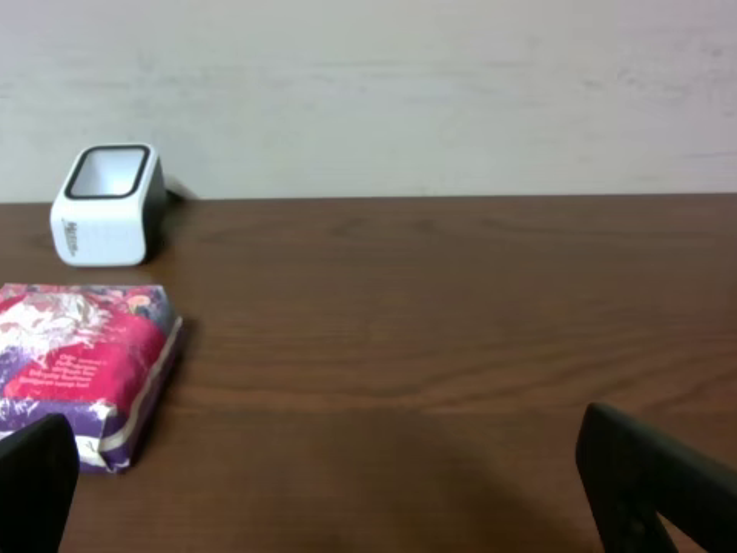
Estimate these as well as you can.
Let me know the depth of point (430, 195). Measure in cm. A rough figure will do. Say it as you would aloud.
Sixty-one centimetres
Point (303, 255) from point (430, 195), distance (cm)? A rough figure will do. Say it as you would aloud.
Twenty centimetres
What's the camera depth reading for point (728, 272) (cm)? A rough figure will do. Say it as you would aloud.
Forty-eight centimetres
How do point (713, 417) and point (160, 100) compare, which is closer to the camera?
Point (713, 417)
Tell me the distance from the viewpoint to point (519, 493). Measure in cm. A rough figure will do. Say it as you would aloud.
Twenty-seven centimetres
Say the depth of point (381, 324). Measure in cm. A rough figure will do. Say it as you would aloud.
Thirty-nine centimetres
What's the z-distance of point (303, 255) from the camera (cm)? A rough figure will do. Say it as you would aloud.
Forty-eight centimetres
